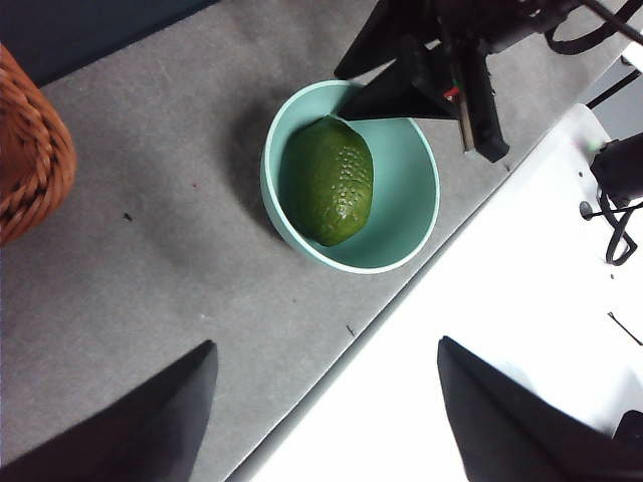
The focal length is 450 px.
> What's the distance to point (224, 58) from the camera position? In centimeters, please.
31.0 cm
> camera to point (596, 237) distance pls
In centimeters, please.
45.8 cm
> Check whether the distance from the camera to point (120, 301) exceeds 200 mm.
yep
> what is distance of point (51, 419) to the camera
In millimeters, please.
231 mm
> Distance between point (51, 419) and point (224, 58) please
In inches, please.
9.4 in
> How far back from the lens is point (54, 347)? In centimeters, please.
23.7 cm
